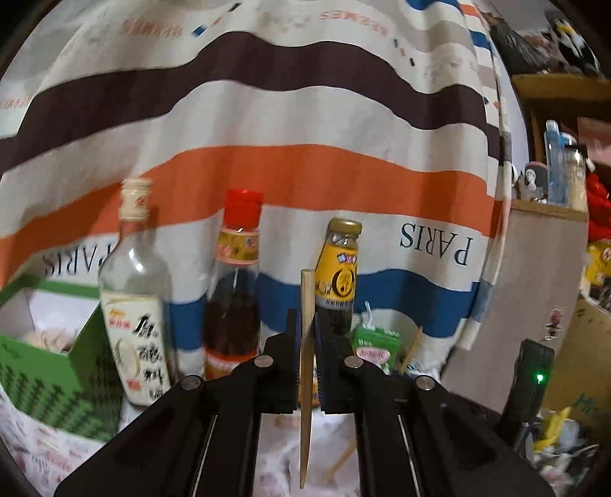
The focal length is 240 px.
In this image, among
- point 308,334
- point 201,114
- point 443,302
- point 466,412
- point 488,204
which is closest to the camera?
point 466,412

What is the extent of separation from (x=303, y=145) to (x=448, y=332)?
11.12 inches

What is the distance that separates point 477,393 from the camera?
0.276 meters

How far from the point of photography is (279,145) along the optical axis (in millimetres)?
223

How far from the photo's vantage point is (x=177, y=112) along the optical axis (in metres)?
0.176

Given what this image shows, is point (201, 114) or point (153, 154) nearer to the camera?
point (201, 114)

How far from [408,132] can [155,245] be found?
32.6 cm

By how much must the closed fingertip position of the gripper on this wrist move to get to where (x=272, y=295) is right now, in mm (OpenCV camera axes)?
(-35, 10, 125)

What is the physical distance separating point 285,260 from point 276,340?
0.495ft

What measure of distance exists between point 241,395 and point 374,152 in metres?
0.255

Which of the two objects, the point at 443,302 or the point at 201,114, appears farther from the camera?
the point at 443,302

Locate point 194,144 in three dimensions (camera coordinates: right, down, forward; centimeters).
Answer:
(-9.5, -9.7, 17.3)

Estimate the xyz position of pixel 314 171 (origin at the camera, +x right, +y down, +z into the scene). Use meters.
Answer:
(0.010, -0.080, 0.214)

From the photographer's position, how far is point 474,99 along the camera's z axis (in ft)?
0.641

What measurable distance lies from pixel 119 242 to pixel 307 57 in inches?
10.27

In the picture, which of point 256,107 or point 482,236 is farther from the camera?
point 482,236

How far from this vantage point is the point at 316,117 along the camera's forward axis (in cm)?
20.0

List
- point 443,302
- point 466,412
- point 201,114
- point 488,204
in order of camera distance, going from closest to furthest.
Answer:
1. point 466,412
2. point 201,114
3. point 443,302
4. point 488,204

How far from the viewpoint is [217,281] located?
0.205 meters

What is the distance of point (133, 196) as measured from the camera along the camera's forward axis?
0.148 meters

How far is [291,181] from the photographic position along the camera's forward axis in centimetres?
22.4

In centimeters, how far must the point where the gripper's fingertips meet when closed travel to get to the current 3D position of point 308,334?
1.7

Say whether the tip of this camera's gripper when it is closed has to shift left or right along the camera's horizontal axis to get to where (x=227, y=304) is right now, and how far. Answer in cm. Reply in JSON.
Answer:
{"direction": "left", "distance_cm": 7.0}

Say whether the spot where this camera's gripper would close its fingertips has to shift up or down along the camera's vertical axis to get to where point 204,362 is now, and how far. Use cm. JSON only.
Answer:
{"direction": "down", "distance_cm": 9.1}

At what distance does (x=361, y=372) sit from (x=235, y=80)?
243mm

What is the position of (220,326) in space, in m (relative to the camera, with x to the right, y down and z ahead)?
(-0.079, 0.068, 0.207)

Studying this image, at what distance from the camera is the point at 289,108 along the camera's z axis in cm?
21.0
